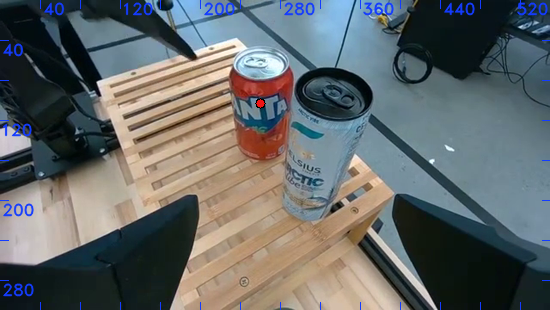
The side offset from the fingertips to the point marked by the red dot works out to 22 mm to the left.
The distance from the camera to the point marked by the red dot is 268 mm.
